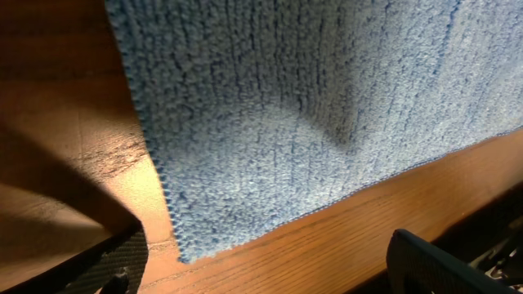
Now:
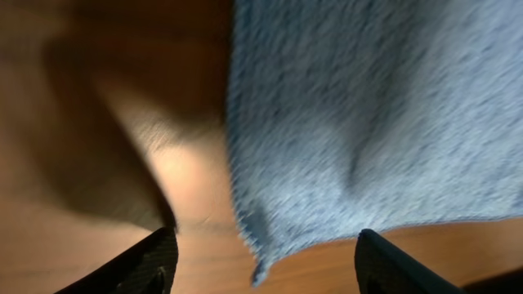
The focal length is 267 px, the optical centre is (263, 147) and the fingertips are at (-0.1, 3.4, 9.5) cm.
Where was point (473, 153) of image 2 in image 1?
[410, 105]
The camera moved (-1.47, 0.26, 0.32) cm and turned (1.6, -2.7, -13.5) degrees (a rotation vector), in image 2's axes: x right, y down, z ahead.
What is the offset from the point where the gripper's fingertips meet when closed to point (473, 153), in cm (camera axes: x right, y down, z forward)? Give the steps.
Match in image 1: (410, 105)
Lens distortion: small
Without the rotation = (410, 105) rotated by (-1.6, 2.7, 13.5) degrees = (431, 149)
Shift in x = 431 − 473 = -42 px
Pixels from centre = 431 − 263 = 168 px
Depth = (focal length × move right − pixels from centre × move ahead) / shift = (267 × (-1.47) − 168 × 0.32) / (-42) = (-392.49 − 53.76) / (-42) = -446.25 / (-42) = 10.6 cm
Right of the camera ≈ 8.5 cm
Down from the camera ≈ 0.2 cm
Offset = (right, down, depth) − fingertips = (8.5, 0.2, 10.6) − (-0.1, 3.4, 9.5) = (8.6, -3.2, 1.1) cm
Would the fingertips close on that exact spot? no
